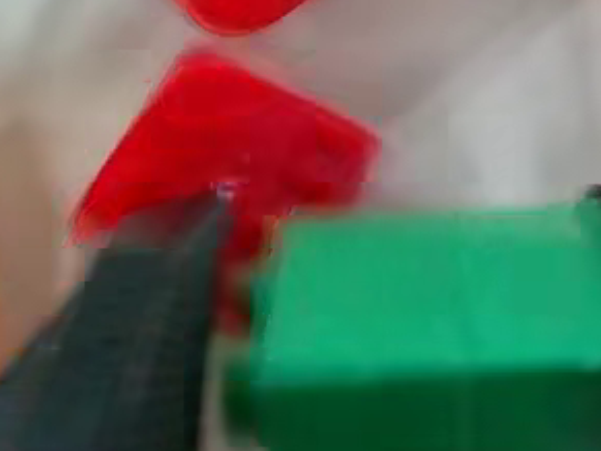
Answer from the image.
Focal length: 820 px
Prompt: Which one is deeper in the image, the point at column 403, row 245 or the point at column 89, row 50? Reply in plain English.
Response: Between the point at column 89, row 50 and the point at column 403, row 245, the greater distance from the camera belongs to the point at column 89, row 50.

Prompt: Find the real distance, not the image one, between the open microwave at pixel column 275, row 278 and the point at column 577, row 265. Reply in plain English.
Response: I can't tell, because I don't see any open microwave.

